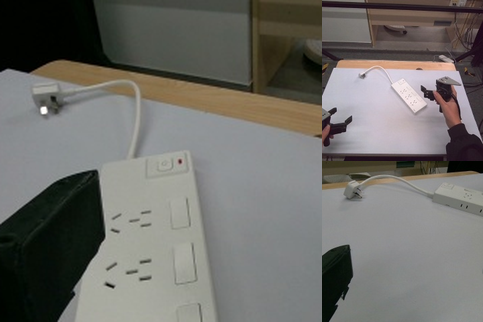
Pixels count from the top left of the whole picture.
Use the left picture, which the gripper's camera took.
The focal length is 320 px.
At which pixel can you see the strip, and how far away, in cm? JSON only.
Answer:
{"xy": [150, 263], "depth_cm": 21.5}

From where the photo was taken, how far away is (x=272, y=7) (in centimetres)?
124.4

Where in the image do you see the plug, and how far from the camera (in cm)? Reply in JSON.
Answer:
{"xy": [45, 100], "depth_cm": 44.7}

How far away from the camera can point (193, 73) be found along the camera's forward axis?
1.648 meters

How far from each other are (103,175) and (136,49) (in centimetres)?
162.2

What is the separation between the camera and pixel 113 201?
0.268 metres

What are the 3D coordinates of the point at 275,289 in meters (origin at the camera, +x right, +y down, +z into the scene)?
(0.078, 0.088, 0.205)

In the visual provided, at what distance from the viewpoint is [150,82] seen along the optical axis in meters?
0.522

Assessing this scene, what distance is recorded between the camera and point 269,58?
1.523 meters

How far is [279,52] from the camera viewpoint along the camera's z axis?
1643mm

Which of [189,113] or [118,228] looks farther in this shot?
[189,113]

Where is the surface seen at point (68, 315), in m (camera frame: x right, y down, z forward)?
(-0.061, 0.105, 0.225)

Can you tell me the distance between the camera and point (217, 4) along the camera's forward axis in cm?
135.8

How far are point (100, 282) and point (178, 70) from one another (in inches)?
62.85

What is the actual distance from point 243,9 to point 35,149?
1.213 m

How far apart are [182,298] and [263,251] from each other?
75mm

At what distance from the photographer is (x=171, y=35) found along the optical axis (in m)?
1.592

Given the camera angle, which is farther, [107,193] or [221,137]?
[221,137]

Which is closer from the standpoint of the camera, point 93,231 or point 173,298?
point 93,231
